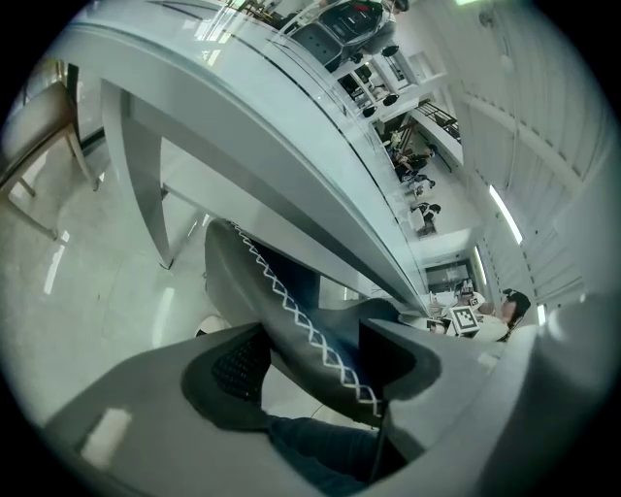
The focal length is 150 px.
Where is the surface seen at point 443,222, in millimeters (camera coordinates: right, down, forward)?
(3962, -879, 3515)

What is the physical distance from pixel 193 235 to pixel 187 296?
0.29 meters

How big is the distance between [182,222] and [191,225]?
4.6 centimetres

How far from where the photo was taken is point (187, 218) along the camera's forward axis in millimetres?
596

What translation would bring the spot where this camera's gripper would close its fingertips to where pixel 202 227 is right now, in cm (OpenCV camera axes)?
(-57.2, -17.8, 53.6)

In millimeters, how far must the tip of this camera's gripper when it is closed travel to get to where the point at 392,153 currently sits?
2966

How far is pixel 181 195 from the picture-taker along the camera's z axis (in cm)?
16.7

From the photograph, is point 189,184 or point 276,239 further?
point 276,239

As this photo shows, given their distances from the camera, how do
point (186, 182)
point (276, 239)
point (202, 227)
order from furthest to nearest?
point (202, 227), point (276, 239), point (186, 182)

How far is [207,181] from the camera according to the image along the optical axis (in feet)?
0.64

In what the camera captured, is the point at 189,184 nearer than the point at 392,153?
Yes

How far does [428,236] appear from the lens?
3.83m

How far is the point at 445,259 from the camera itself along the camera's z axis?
4584 mm

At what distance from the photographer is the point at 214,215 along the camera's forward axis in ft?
0.67

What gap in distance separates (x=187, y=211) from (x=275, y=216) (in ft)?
2.14

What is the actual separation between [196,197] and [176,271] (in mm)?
583

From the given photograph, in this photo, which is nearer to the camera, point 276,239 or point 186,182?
point 186,182

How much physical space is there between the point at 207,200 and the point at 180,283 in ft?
1.93

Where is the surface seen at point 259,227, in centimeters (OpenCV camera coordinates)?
(-9.6, -4.4, 25.7)

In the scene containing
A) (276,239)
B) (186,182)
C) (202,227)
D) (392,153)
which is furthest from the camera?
(392,153)

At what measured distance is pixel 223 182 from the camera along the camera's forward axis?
0.713 feet

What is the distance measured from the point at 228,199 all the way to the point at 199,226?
0.60m

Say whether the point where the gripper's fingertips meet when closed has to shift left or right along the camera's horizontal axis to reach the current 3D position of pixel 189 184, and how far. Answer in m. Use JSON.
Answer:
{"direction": "left", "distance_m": 0.194}

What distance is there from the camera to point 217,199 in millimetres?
206

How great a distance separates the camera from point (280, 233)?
0.951 ft

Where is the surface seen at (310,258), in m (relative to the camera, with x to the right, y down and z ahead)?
(-0.005, 0.016, 0.337)
